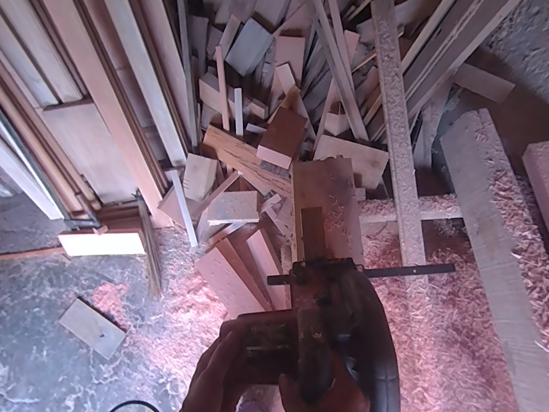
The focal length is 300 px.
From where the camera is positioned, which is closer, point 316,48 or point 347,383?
point 347,383

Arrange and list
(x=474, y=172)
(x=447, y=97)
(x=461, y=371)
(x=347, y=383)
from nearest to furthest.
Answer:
(x=347, y=383) < (x=474, y=172) < (x=461, y=371) < (x=447, y=97)

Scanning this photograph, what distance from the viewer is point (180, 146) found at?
4.170ft

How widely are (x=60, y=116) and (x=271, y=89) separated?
0.826m

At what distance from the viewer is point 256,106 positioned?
4.146ft

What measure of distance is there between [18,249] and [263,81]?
4.472ft

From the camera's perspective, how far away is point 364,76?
116.9 cm

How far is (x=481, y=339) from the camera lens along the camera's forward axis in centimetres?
94.2

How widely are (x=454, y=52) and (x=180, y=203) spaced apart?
1.092 m

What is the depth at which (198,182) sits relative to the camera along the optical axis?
49.51 inches

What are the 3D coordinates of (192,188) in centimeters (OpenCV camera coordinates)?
(-35.3, -7.5, 126.5)

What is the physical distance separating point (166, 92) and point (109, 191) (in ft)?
1.731

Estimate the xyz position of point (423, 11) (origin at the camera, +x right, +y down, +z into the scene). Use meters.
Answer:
(0.493, -0.643, 0.977)

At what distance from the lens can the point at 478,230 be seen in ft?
2.286

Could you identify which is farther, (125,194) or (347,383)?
(125,194)

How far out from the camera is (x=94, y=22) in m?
0.932

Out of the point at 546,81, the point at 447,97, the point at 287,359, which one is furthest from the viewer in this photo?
the point at 447,97

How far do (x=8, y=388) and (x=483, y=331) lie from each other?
1745 millimetres

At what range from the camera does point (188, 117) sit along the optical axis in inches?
48.33

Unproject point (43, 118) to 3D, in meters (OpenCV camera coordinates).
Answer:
(-0.887, -0.333, 1.130)

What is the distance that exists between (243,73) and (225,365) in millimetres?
1278

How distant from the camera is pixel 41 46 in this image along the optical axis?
3.276 ft

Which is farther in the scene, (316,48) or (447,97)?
(316,48)
